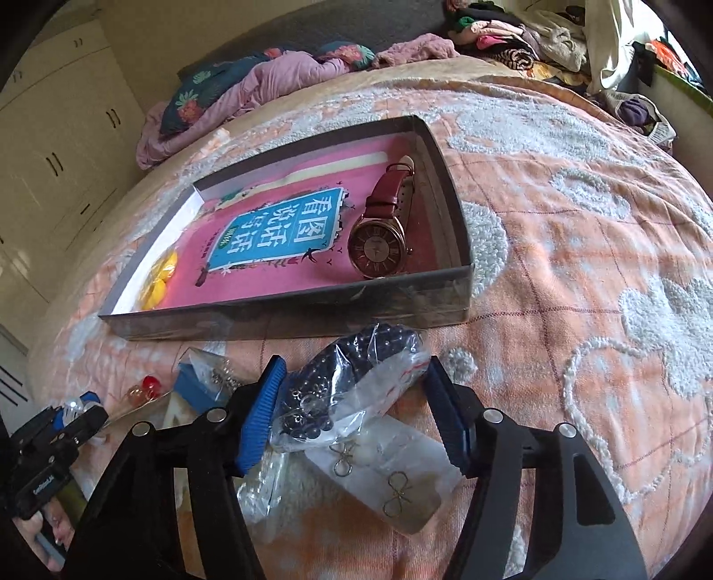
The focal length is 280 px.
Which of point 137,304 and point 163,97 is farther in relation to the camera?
point 163,97

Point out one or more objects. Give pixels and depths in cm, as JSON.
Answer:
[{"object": "open grey box", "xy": [285, 319], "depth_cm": 13.3}, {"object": "pink book", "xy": [276, 250], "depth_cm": 20.1}, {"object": "red-strapped watch", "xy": [379, 246], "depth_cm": 14.3}]

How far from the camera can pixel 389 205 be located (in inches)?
5.51

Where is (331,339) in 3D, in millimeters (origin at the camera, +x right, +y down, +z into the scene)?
(-12, 25, 145)

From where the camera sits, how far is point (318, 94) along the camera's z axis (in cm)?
76.0

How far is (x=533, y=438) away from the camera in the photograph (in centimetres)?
6.3

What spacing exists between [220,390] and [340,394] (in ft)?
0.18

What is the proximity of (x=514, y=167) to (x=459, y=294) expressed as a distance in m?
0.17

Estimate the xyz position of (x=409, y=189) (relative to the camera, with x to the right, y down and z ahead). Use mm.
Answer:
(40, -74, 184)

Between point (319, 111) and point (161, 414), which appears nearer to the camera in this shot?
point (161, 414)

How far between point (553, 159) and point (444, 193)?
0.525 feet

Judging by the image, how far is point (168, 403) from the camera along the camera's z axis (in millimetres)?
122

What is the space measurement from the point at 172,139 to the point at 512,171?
5.499 feet

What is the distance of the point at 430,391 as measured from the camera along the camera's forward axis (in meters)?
0.10

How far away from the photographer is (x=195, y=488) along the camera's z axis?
4.5 cm

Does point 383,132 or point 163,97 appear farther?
point 163,97

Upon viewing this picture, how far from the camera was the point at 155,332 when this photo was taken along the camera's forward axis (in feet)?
0.55

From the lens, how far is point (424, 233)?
0.17 metres
